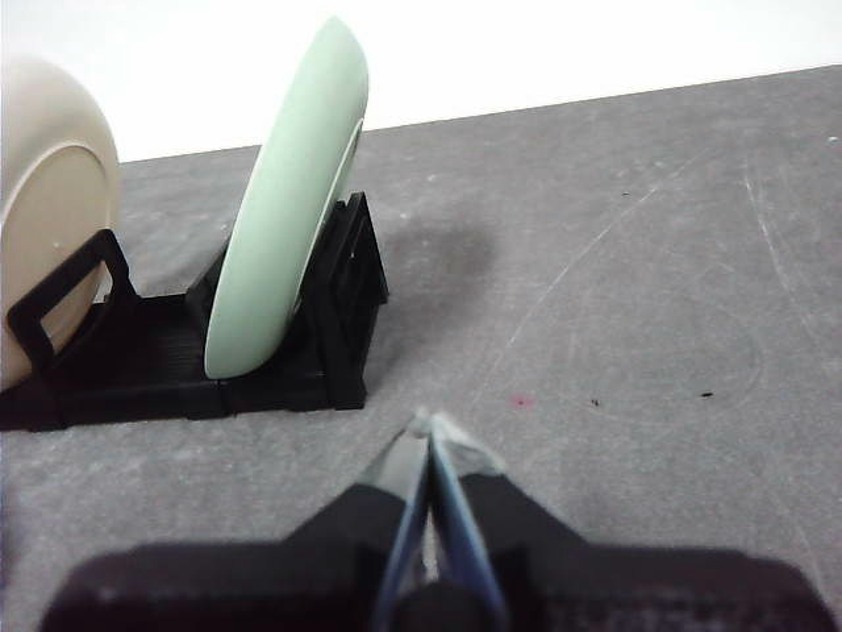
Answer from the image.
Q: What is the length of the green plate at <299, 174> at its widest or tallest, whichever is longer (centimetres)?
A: 17 centimeters.
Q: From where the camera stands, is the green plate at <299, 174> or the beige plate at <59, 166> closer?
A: The green plate.
